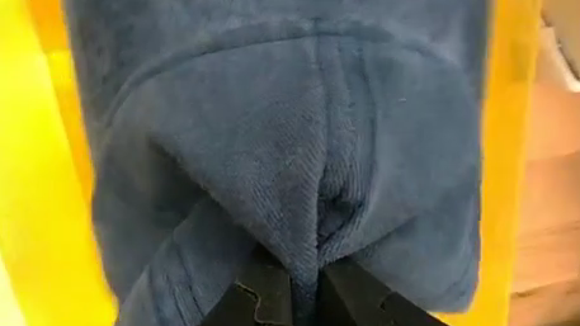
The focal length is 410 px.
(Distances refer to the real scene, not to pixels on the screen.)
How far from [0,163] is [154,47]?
4.39 inches

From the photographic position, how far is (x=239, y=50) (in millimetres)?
100

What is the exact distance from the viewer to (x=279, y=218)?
8.5cm

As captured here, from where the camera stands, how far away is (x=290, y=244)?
0.084 meters

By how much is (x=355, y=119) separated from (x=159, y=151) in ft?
0.163

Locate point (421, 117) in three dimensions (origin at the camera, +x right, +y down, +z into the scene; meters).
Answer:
(0.033, -0.011, 0.105)

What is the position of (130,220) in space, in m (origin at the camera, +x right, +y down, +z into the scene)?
(-0.047, 0.017, 0.118)

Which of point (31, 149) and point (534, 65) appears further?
point (534, 65)

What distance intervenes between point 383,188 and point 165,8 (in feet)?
0.232

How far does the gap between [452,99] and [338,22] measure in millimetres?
36

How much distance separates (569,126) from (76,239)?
0.269m

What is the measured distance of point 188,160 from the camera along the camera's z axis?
95mm

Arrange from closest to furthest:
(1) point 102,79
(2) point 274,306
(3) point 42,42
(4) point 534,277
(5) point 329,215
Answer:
(2) point 274,306 < (5) point 329,215 < (1) point 102,79 < (3) point 42,42 < (4) point 534,277

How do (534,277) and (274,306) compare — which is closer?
(274,306)

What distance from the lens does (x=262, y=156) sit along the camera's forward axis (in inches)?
3.51

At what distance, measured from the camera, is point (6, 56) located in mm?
164

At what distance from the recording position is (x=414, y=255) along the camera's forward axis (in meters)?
0.106

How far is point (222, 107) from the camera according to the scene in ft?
0.315

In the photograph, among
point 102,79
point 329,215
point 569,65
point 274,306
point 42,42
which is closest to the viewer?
point 274,306

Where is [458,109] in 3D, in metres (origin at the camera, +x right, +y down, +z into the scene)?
(0.044, -0.014, 0.110)

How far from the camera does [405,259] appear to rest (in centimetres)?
10.4

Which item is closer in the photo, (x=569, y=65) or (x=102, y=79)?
(x=102, y=79)

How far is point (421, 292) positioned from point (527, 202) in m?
0.174
